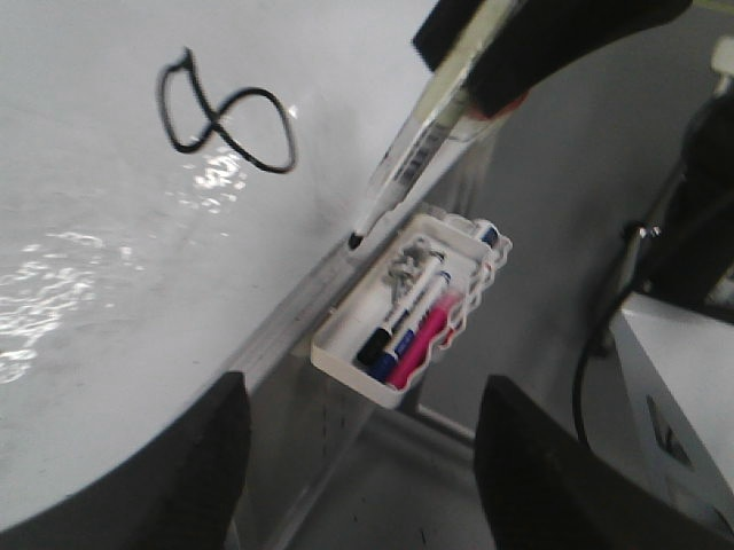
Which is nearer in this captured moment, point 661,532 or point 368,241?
point 661,532

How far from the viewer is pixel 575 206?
1.79 m

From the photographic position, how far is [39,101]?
0.22 m

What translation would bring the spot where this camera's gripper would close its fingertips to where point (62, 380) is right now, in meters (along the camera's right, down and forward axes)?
(-0.111, 0.014, 0.091)

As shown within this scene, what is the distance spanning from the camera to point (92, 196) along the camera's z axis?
0.23 metres

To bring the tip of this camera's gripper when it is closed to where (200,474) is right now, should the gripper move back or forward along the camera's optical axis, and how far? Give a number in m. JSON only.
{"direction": "back", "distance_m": 0.036}

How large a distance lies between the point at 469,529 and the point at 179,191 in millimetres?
1034

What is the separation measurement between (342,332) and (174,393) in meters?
0.25

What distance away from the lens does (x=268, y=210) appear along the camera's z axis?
11.29 inches

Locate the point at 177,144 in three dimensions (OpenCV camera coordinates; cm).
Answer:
(-8.6, -4.9, 25.7)

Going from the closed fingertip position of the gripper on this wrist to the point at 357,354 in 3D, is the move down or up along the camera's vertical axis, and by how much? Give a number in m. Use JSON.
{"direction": "down", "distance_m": 0.051}

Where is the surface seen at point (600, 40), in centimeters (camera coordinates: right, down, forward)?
(7.2, -6.6, 17.8)

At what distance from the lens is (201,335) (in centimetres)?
24.8

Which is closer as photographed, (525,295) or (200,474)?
(200,474)

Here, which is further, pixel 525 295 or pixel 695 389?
pixel 525 295

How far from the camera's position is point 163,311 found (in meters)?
0.24

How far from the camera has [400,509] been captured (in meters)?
1.10

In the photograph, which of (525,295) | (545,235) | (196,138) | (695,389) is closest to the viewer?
(196,138)

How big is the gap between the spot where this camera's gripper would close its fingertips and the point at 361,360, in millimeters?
344

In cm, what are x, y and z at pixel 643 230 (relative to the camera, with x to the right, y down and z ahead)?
(23.4, -1.8, 48.4)

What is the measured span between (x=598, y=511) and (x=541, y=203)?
1.80 m

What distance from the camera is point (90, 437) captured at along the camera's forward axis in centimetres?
21.1

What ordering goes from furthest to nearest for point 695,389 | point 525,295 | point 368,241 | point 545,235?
1. point 545,235
2. point 525,295
3. point 695,389
4. point 368,241

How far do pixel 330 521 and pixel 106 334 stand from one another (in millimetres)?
974

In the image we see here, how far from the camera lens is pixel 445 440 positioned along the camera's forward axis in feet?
3.96

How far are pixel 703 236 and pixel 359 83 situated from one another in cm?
26.2
